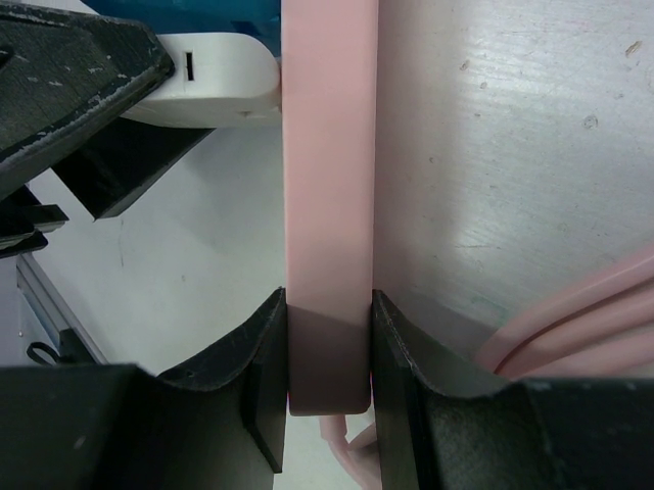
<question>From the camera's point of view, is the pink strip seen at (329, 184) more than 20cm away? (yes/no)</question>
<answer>no</answer>
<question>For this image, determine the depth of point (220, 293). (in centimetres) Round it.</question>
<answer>Close to 24cm.</answer>
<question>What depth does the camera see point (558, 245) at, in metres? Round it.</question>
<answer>The camera is 0.12m from point (558, 245).</answer>
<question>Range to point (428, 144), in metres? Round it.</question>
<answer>It's roughly 0.14m from the lens.</answer>
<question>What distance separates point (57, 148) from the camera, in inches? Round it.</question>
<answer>It's about 4in away.</answer>
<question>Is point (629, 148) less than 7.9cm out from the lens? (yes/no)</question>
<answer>no</answer>
